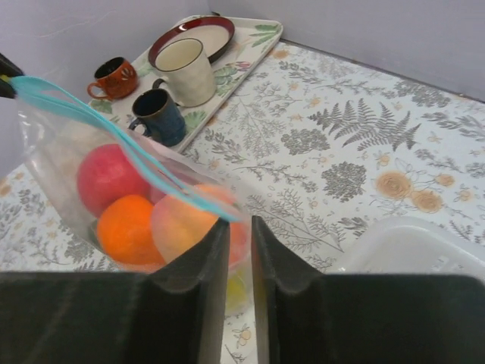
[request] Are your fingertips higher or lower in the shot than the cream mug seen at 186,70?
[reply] In the shot, the fingertips appear lower than the cream mug seen at 186,70.
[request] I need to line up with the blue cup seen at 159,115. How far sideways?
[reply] Around 12.6 cm left.
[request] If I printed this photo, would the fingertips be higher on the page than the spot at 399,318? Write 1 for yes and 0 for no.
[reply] 1.
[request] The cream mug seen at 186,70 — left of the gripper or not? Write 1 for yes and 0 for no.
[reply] 1
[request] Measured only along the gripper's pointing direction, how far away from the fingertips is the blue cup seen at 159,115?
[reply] It's 28.7 cm.
